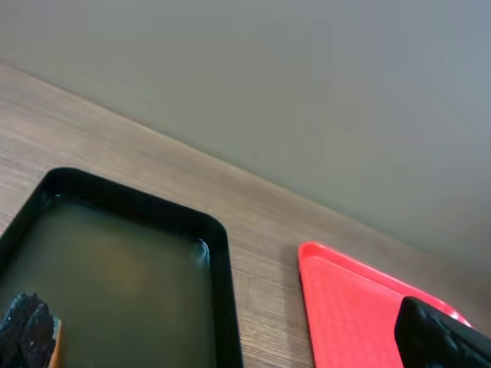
Estimate the left/right move needed to align the gripper with the black rectangular tray near (128, 280).
A) left 3.3 in B) right 3.3 in
A
How far ahead, along the approach direction, is the black rectangular tray near (128, 280) from the gripper fingers?
A) 6.8 in B) 4.0 in C) 11.5 in
A
